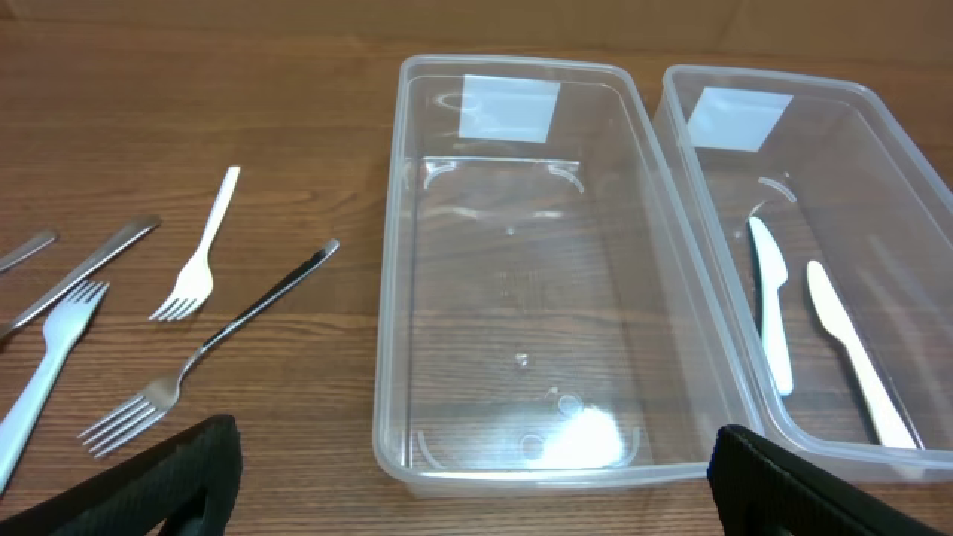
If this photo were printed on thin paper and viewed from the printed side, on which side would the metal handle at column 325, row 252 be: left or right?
Left.

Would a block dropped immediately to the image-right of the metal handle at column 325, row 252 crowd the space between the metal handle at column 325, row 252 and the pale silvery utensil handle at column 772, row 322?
Yes.

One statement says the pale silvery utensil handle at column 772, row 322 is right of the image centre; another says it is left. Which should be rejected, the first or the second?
The second.

